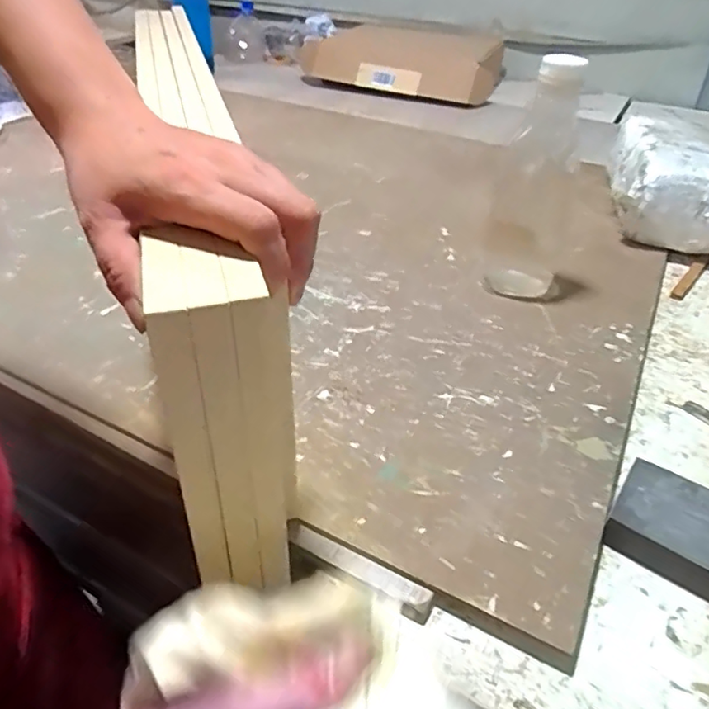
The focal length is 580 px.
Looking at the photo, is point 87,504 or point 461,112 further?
point 461,112

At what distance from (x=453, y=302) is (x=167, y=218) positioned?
406 mm

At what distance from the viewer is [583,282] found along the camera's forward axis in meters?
0.640

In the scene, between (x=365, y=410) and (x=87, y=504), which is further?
(x=87, y=504)

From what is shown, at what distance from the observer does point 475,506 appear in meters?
0.389

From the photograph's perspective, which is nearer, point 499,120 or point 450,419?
point 450,419

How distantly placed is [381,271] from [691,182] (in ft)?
1.246

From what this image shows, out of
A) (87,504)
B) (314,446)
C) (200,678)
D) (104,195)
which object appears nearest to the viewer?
(200,678)

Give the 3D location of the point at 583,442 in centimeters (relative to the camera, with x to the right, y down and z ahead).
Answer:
(17.6, 6.7, 44.0)

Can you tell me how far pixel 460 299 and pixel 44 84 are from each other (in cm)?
43.5

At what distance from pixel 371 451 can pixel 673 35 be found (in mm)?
1386

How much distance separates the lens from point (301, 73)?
1.396 metres

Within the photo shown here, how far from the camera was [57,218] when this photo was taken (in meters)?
0.736

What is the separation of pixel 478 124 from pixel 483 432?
89.4 centimetres

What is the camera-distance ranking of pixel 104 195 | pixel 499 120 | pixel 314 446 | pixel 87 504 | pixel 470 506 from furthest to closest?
pixel 499 120, pixel 87 504, pixel 314 446, pixel 470 506, pixel 104 195

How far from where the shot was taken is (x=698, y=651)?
33.2 centimetres

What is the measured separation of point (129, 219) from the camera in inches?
9.96

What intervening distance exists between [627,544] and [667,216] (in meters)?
0.469

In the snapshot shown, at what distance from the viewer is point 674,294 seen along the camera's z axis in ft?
2.133

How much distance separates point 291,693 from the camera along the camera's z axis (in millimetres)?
211

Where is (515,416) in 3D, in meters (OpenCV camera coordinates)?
(0.130, 0.049, 0.463)

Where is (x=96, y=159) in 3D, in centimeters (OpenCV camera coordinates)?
(-11.5, -8.7, 25.7)

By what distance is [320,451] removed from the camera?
1.400ft
